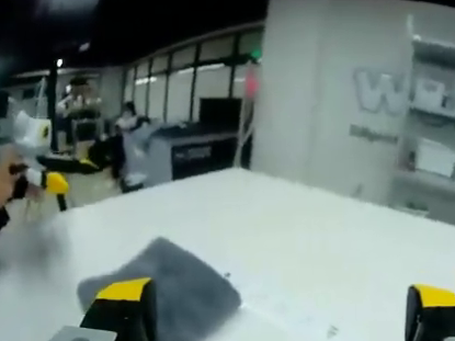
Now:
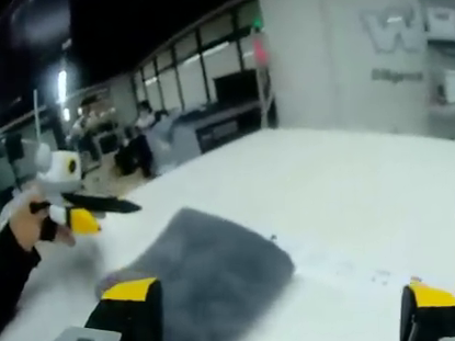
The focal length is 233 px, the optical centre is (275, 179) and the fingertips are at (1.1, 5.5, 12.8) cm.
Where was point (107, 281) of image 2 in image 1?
[87, 283]
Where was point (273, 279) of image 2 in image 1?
[223, 307]
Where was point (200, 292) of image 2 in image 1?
[170, 310]
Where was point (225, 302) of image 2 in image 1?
[187, 319]
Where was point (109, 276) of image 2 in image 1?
[88, 279]
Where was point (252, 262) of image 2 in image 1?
[209, 292]
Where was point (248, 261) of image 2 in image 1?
[205, 290]
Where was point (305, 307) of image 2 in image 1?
[245, 333]
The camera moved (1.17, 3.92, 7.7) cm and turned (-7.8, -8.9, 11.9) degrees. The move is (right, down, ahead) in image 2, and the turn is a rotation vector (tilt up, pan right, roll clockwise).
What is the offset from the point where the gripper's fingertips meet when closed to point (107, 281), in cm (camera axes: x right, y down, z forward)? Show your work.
In image 1: (87, 283)
Lens distortion: too large to triangulate
Estimated depth ≈ 21.5 cm
Right of the camera ≈ -21.0 cm
Down from the camera ≈ 12.7 cm
From the fingertips = (right, down, depth) - fingertips = (-21.0, 12.7, 21.5) - (1.1, 5.5, 12.8) = (-22.1, 7.2, 8.7) cm
Between the fingers? no
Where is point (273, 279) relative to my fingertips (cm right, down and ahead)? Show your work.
In image 1: (223, 307)
Lens distortion: too large to triangulate
Estimated depth ≈ 24.0 cm
Right of the camera ≈ -0.2 cm
Down from the camera ≈ 10.9 cm
From the fingertips = (right, down, depth) - fingertips = (-0.2, 10.9, 24.0) - (1.1, 5.5, 12.8) = (-1.3, 5.4, 11.2) cm
Between the fingers? no
